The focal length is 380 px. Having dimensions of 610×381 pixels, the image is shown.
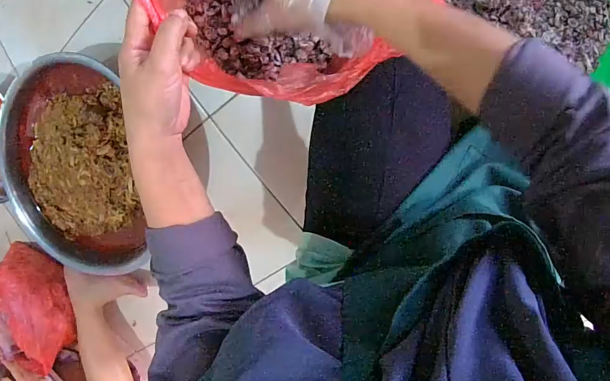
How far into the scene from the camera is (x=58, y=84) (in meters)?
0.525

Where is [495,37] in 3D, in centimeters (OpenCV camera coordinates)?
(13.1, -10.6, 22.4)

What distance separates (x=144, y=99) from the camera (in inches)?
10.73

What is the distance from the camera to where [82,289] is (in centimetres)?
69.1

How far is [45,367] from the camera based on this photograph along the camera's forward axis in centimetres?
65.8

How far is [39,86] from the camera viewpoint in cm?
54.6

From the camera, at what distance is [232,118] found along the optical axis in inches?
24.12

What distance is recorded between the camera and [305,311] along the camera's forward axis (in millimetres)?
275

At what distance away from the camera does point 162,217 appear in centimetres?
31.7

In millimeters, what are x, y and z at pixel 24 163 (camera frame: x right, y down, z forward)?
(-536, -43, 573)

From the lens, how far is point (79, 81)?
0.508 metres
